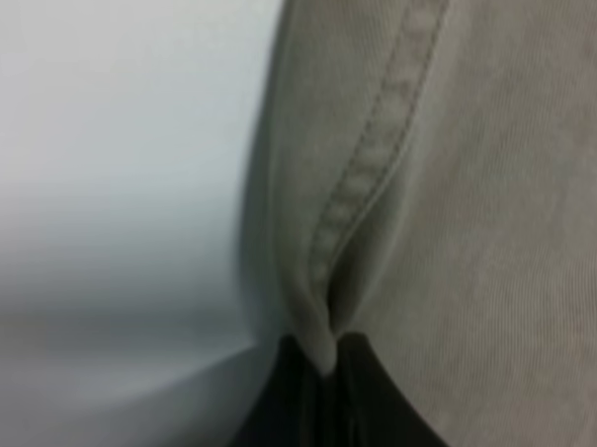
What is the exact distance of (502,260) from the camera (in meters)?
0.118

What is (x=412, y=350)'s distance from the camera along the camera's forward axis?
0.395ft

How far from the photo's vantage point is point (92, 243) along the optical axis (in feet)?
0.333

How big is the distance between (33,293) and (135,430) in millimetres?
34

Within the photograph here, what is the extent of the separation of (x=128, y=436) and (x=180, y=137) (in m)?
0.059

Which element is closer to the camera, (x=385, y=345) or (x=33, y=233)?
(x=33, y=233)

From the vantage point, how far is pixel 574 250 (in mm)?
120

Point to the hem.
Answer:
(369, 187)

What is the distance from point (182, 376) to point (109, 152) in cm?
4.5

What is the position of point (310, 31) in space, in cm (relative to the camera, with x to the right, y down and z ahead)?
(0.2, -3.2, 10.2)

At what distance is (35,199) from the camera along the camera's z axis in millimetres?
97

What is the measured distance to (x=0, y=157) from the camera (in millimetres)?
93

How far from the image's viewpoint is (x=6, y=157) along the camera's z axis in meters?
0.093

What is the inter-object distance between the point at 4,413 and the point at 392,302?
2.93 inches

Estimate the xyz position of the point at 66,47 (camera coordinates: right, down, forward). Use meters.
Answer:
(-0.034, -0.026, 0.089)

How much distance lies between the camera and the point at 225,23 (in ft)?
0.307
